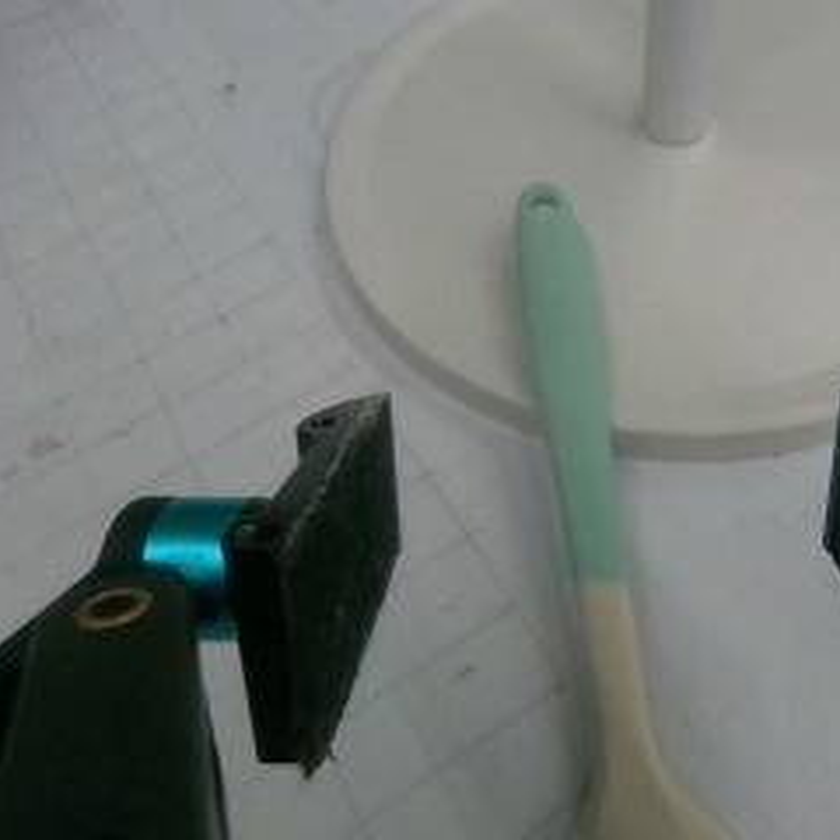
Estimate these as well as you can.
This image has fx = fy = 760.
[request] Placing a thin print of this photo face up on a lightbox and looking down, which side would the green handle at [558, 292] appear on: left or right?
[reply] right
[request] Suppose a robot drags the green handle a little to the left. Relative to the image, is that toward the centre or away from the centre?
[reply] toward the centre
